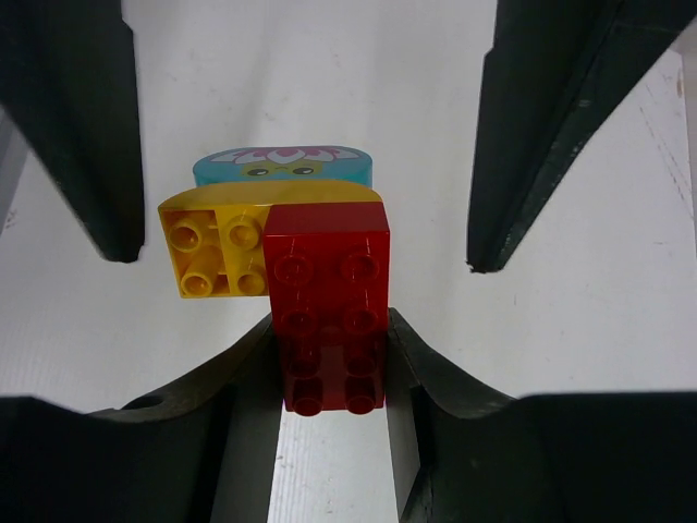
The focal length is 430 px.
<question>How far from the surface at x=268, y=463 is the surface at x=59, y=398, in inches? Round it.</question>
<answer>10</answer>
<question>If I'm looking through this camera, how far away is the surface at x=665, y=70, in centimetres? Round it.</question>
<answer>57</answer>
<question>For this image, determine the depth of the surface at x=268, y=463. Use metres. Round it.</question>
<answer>0.11</answer>
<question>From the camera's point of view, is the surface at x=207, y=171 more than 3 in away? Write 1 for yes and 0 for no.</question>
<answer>1</answer>
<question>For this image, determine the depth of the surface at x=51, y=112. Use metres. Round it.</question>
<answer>0.07</answer>
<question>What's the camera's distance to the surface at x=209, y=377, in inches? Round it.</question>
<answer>3</answer>
